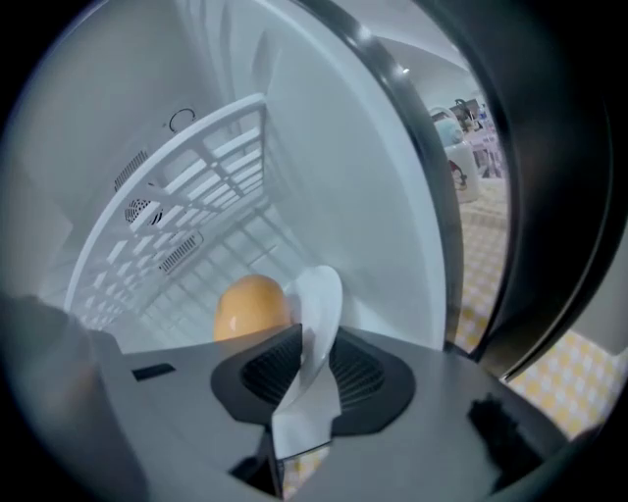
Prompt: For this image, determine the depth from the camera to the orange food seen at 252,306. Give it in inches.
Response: 4.4

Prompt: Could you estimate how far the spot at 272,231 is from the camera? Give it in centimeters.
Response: 22.1

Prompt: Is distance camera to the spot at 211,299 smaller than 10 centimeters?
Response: No

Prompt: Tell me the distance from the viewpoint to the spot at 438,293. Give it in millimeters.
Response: 49

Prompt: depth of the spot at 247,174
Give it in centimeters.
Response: 12.0

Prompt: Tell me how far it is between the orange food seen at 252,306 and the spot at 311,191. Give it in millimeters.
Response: 98

